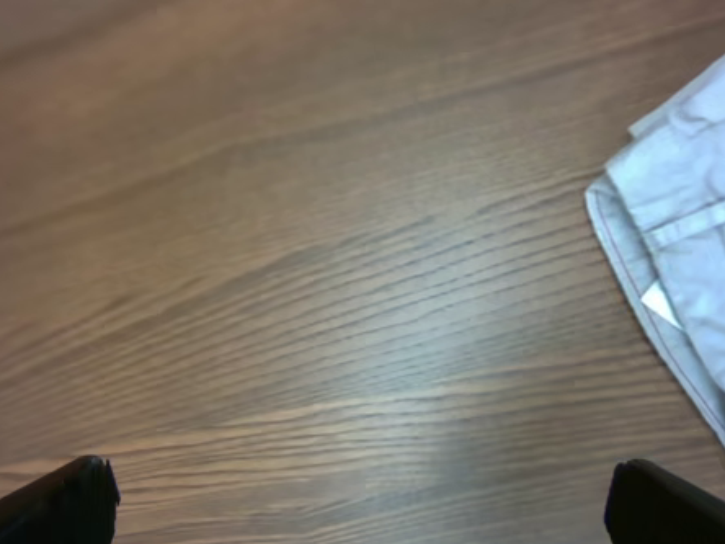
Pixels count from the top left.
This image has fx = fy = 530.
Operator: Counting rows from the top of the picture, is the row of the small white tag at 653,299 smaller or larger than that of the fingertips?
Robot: smaller
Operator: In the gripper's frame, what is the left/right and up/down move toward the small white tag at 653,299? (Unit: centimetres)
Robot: 18.6 right; 7.4 down
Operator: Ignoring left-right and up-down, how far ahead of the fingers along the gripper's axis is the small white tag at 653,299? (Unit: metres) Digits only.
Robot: 0.235
